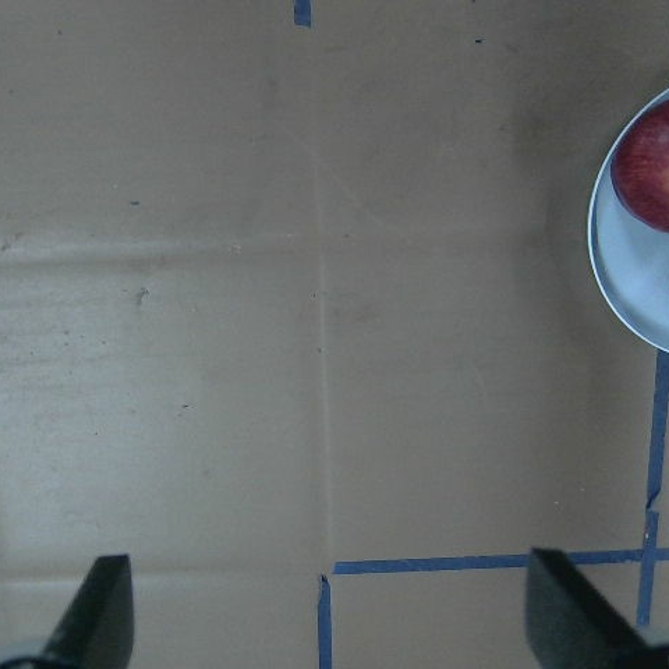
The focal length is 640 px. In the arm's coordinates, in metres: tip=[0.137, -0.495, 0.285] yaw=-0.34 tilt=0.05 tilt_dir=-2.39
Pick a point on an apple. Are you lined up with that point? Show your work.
Apple: pixel (666, 163)
Spot straight below the gripper: (306, 363)
Error right in the picture: about 0.194 m
Error up in the picture: about 0.120 m
Picture right, in the arm's axes = (cos(yaw), sin(yaw)) = (cos(-0.34), sin(-0.34)) = (0.943, -0.333)
Picture up, in the arm's axes = (-sin(yaw), cos(yaw)) = (0.333, 0.943)
Move = error right * picture right + error up * picture up = 0.194 * (0.943, -0.333) + 0.120 * (0.333, 0.943) = (0.223, 0.049) m
New position = tip + move = (0.137, -0.495) + (0.223, 0.049) = (0.360, -0.446) m
Length of the move = sqrt(0.223^2 + 0.049^2) = 0.228 m
Lined up (within 0.02 m)? 0.228 >= 0.02, so no
